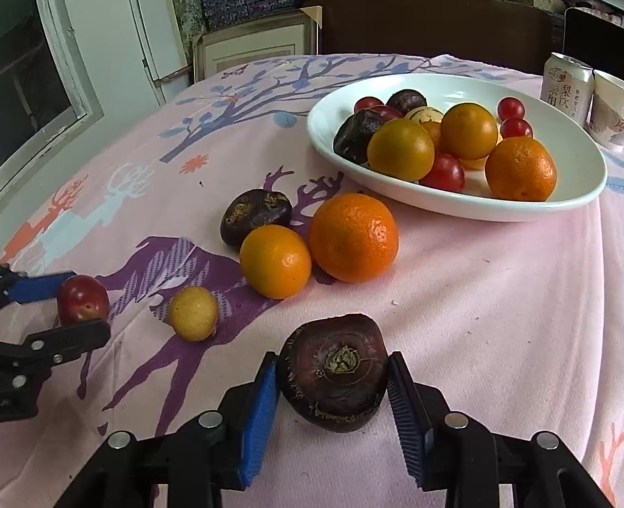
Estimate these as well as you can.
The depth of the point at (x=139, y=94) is 113.3cm.
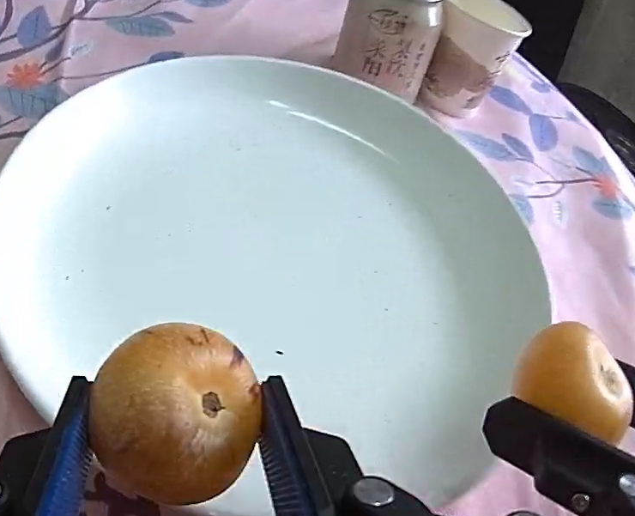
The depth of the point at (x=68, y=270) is 20.2cm.
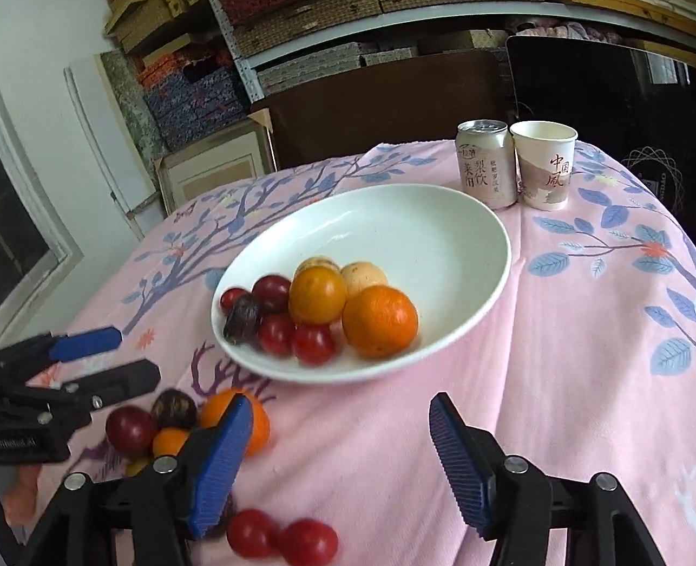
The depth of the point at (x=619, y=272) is 20.4cm.
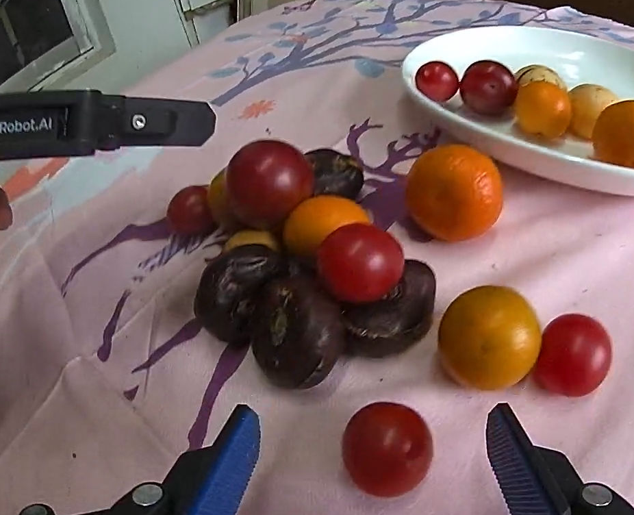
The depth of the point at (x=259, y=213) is 18.5cm.
